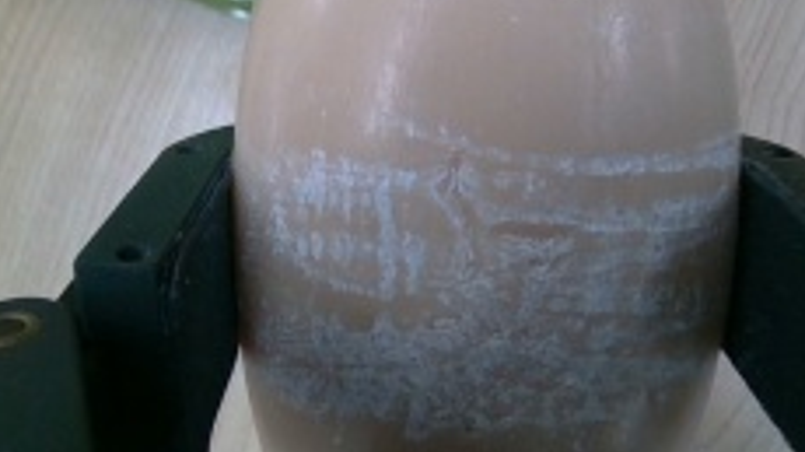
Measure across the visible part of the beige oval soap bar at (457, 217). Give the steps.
Real span ~ 4.9 cm
Edge pixels: (236, 217), (733, 217)
Span in the image = 733 - 236 = 497 px
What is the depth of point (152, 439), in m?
0.069
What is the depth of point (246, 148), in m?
0.074
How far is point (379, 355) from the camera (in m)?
0.070
